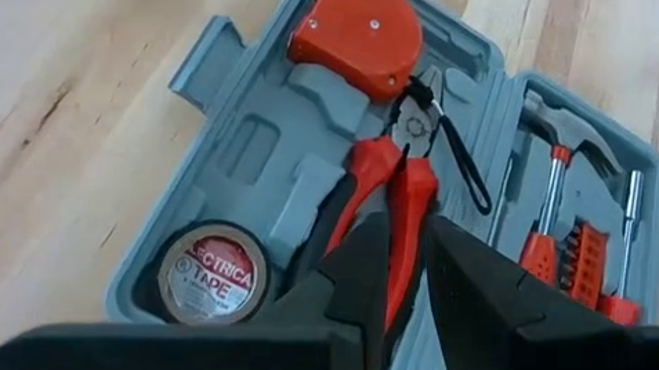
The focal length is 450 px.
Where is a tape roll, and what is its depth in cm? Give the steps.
Position in the image: (210, 275)
Edge pixels: (158, 275), (267, 271)
Size in pixels = sqrt((267 - 158)^2 + (275 - 271)^2) = 109 px
Actual size ≈ 4.1 cm
Depth = focal length * actual size / size in pixels = 450 * 4.1 / 109 = 16.9 cm
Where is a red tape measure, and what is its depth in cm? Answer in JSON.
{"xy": [359, 29], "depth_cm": 22.3}
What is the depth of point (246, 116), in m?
0.207
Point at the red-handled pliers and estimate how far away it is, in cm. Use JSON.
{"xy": [401, 166], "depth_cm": 21.9}
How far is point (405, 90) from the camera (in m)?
0.231
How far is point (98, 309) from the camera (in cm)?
17.3
